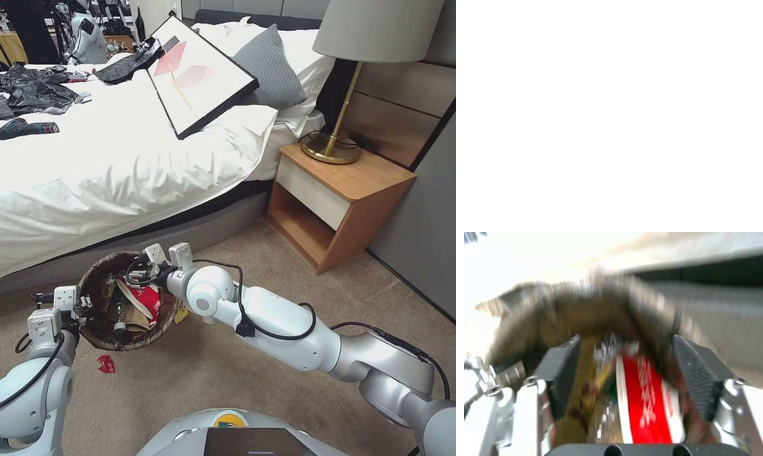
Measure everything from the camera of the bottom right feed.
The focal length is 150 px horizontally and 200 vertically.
How far off is the point at (712, 299) from whoever took this picture in cm? Round it. Just the number.
33
